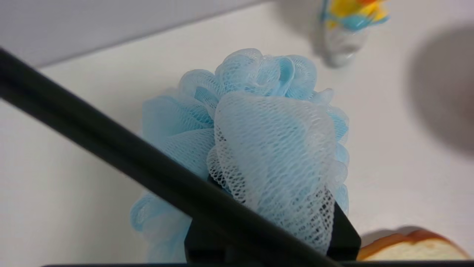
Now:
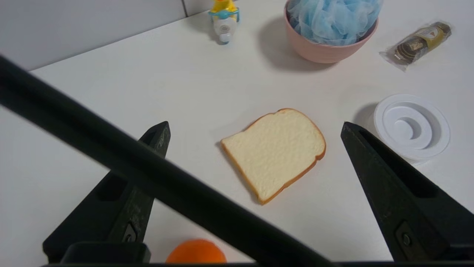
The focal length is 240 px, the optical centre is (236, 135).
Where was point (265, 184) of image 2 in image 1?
out of view
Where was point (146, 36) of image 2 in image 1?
[205, 27]
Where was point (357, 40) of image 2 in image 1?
out of view
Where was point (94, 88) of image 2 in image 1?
[125, 112]
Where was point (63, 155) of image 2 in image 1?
[83, 216]
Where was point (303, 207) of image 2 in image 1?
out of view
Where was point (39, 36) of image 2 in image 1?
[46, 24]
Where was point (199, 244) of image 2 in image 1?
out of view
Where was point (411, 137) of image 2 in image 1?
out of view
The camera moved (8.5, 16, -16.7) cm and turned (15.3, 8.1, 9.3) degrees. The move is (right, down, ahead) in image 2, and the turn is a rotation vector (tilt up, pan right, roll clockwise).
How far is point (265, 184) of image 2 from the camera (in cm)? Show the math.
In image 1: out of view, so can't triangulate
Estimated depth ≈ 32.3 cm
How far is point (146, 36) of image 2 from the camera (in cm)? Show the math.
In image 1: (205, 27)
Lens distortion: small
Corrected for the turn = (205, 27) rotated by (-15.3, -8.1, -9.3) degrees = (162, 104)
Parallax in y = 104 - 36 = 68 px
Pixels from centre = 104 - 135 = -31 px
Depth = (focal length × move down - pixels from centre × move ahead) / parallax = (240 × 16 - (-31) × (-16.7)) / 68 = (3840 - 517.7) / 68 = 3322.3 / 68 = 48.9 cm
